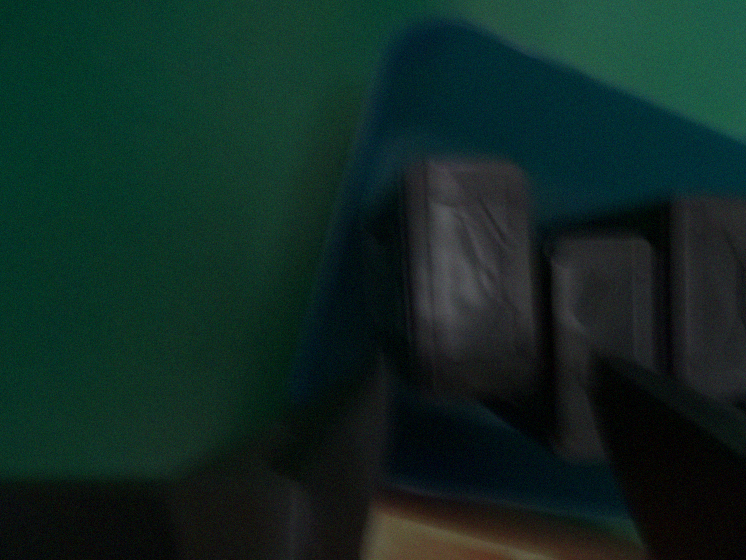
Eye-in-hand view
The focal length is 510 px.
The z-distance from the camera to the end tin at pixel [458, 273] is 12 cm.
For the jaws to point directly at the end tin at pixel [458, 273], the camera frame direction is up.
